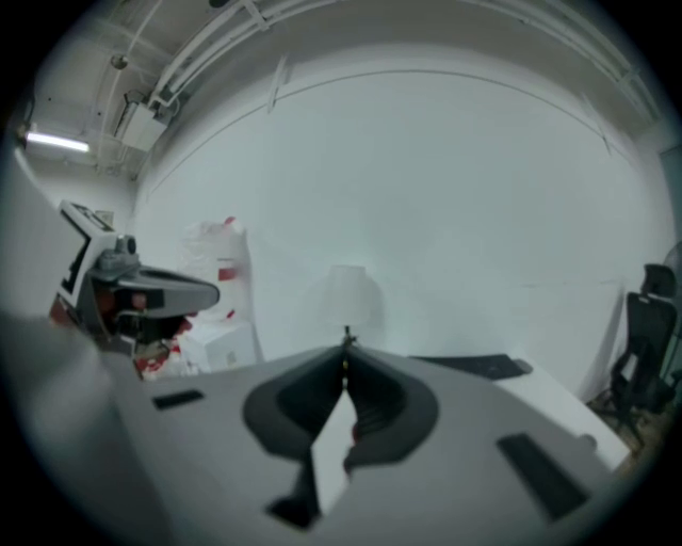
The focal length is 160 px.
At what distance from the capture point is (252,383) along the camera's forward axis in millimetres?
52

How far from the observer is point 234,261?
729 millimetres

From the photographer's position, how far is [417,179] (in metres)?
0.531

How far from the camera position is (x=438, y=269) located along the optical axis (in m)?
0.527

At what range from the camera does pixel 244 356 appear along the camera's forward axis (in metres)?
0.680

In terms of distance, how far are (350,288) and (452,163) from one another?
615mm

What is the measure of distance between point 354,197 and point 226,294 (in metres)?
0.730

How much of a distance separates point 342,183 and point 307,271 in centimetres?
39.1

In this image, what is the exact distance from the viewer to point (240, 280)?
30.21 inches

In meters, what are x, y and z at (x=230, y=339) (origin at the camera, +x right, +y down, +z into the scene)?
(-0.522, 0.334, 0.616)

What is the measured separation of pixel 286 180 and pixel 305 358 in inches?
31.45

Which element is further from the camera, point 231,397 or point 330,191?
point 330,191

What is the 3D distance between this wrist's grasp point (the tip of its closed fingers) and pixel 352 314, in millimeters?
365

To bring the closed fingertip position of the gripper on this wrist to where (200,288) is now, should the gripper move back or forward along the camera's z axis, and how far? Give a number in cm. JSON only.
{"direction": "forward", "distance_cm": 2.6}

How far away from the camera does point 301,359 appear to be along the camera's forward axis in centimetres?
8.2

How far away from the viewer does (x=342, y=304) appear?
46.6 centimetres

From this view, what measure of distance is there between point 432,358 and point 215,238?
105.2 cm

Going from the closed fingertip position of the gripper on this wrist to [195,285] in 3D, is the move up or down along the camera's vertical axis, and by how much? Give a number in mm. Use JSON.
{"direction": "up", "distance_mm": 35}

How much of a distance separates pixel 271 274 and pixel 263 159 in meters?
0.628

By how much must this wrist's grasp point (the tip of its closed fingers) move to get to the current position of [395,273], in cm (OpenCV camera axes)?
(19.9, -3.1, 46.4)

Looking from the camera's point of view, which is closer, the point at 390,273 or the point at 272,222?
the point at 390,273

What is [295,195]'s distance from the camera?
2.203 ft

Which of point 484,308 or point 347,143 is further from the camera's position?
point 347,143

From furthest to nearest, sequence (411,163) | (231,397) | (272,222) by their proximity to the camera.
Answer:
(272,222) → (411,163) → (231,397)

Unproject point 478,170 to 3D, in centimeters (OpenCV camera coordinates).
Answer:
(53.0, -38.2, 45.6)

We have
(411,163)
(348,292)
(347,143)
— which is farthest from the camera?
(347,143)

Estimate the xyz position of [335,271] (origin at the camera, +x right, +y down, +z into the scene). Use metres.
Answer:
(-0.026, 0.012, 0.495)
